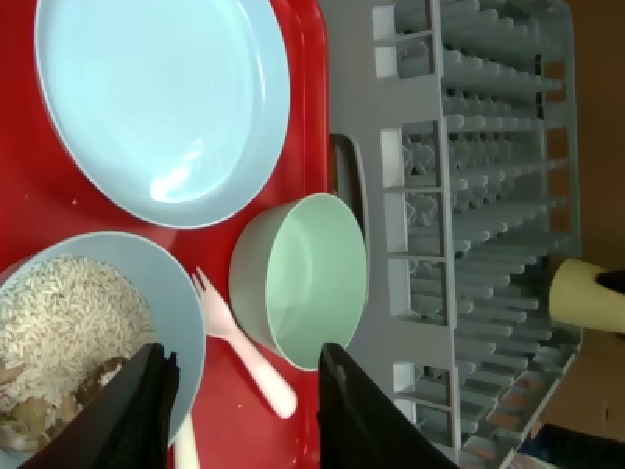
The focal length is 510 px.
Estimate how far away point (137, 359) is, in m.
0.085
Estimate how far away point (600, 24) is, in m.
0.736
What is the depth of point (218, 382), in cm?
33.5
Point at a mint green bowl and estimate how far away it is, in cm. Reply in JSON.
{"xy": [300, 256], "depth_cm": 39.6}
